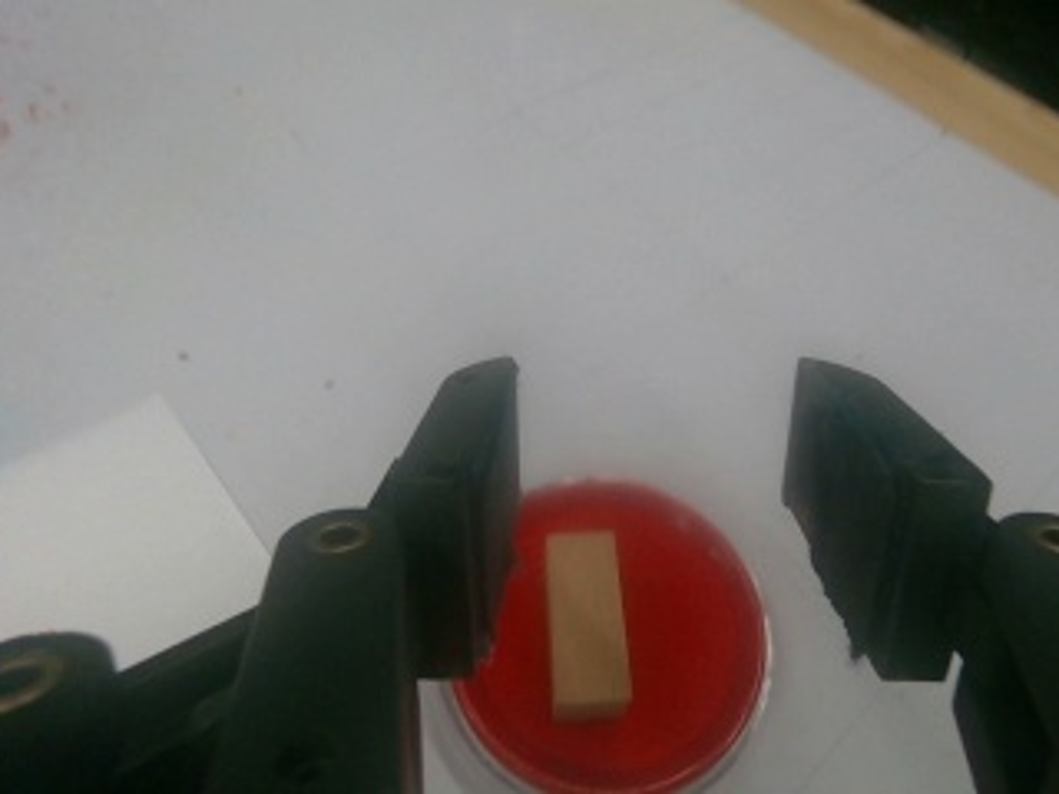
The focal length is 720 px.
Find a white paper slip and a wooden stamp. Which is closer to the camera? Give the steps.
White paper slip: pixel (77, 547), depth ≈ 18.0 cm
Wooden stamp: pixel (590, 626), depth ≈ 14.5 cm
Depths: 14.5 < 18.0
Answer: wooden stamp
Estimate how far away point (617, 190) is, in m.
0.277
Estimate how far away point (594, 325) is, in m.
0.238
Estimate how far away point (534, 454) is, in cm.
20.8
